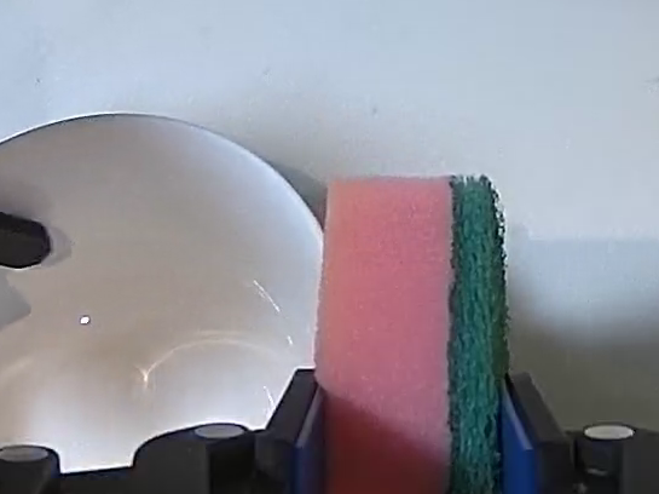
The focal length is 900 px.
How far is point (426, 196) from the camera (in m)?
0.16
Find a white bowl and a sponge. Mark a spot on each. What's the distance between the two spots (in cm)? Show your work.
White bowl: at (172, 309), depth ≈ 27.4 cm
Sponge: at (414, 253), depth ≈ 15.2 cm
Gap across the image ≈ 8.2 cm
Depth gap = 27.4 - 15.2 = 12.2 cm
Straight-line distance = sqrt(gap across the image^2 + depth gap^2) = sqrt(8.2^2 + 12.2^2) = 14.7 cm
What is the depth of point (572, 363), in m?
0.27
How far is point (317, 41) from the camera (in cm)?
35.4
